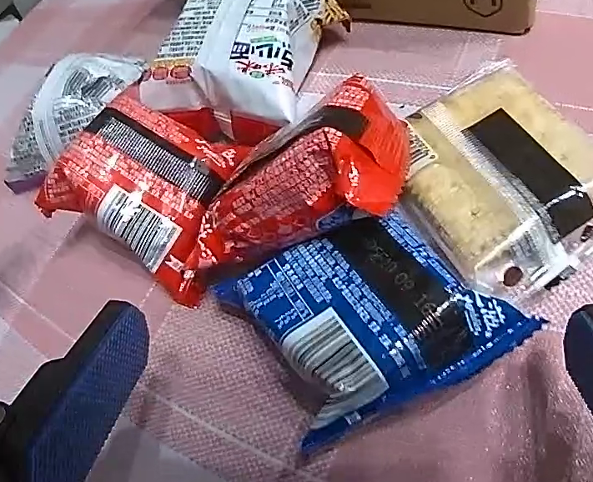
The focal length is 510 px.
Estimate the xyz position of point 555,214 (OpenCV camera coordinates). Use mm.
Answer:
(77, -6, 139)

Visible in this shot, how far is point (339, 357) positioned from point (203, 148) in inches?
3.93

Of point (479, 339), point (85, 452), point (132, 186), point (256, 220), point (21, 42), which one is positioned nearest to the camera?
point (85, 452)

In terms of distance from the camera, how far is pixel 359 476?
13.3 cm

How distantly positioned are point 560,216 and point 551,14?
12.6cm

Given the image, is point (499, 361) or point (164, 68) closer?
point (499, 361)

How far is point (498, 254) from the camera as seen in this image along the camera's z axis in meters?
0.142

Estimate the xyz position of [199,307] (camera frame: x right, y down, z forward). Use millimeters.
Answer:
(-35, 24, 181)

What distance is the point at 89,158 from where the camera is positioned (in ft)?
0.591

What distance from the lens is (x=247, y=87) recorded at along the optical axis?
0.191m

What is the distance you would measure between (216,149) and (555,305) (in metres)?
0.132

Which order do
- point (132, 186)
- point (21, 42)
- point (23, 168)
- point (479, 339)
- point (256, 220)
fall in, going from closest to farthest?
point (479, 339) → point (256, 220) → point (132, 186) → point (23, 168) → point (21, 42)

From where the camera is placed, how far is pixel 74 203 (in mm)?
183

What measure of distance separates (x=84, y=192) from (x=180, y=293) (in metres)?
0.051

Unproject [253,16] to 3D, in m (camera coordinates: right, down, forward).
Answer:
(-0.019, -0.092, 0.197)

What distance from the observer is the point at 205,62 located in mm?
194

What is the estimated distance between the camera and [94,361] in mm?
93

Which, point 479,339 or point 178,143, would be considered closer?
point 479,339

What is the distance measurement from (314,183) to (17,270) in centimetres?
17.0

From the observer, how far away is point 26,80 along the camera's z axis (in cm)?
33.0

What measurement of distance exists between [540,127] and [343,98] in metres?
0.070

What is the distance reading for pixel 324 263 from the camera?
5.60 inches

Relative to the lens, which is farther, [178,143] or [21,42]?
[21,42]
